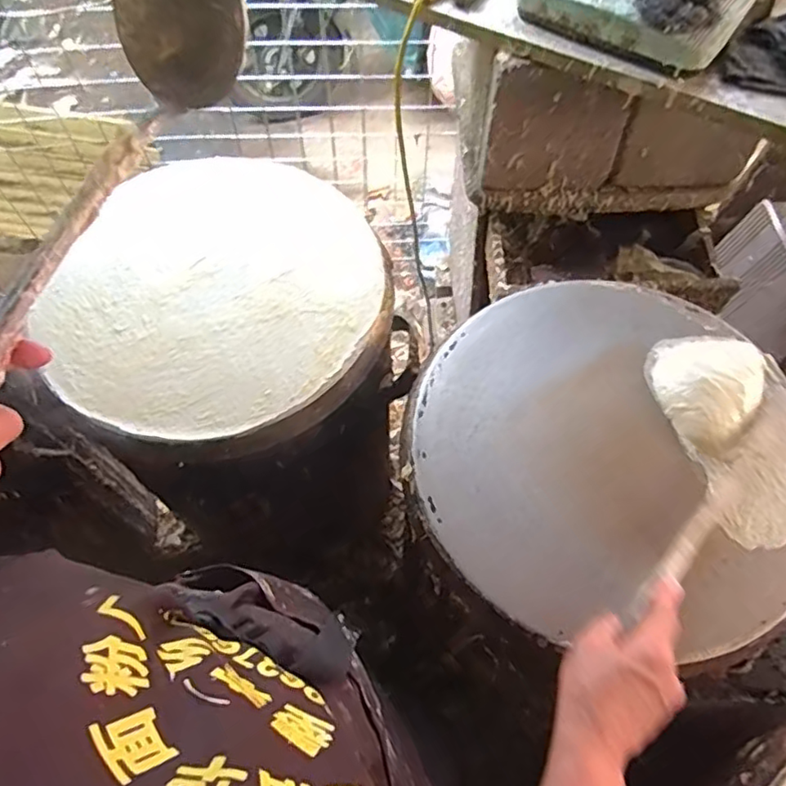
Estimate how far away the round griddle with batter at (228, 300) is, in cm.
65.8
